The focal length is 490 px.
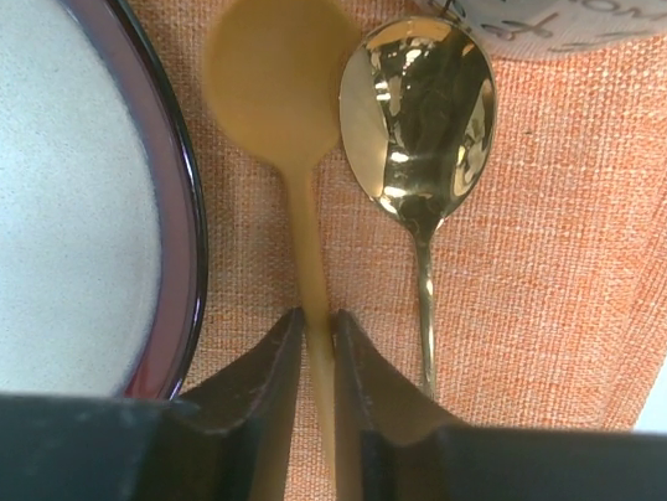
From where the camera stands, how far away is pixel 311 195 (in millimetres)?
131

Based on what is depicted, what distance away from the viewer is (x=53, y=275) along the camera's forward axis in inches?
5.65

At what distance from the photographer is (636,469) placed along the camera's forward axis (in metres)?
0.04

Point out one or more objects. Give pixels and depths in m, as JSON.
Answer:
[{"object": "yellow spoon", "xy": [282, 71], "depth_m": 0.121}, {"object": "gold spoon", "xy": [418, 108], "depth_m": 0.113}]

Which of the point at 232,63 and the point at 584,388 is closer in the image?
the point at 232,63

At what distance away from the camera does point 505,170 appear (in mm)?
132

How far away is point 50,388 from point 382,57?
0.463 feet

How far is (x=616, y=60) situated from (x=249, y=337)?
12.5 centimetres

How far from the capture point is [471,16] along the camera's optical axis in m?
0.10

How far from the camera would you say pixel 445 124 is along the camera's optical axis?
0.377ft

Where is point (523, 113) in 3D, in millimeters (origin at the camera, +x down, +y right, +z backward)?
(-36, 50, -128)

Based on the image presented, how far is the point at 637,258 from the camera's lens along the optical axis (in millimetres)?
133

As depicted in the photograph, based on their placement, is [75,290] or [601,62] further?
[75,290]

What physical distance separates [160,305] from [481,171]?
0.318ft

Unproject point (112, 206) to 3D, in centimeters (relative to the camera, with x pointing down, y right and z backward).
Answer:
(-1.2, -6.3, -13.7)

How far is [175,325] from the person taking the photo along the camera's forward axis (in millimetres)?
139

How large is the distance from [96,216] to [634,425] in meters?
0.17
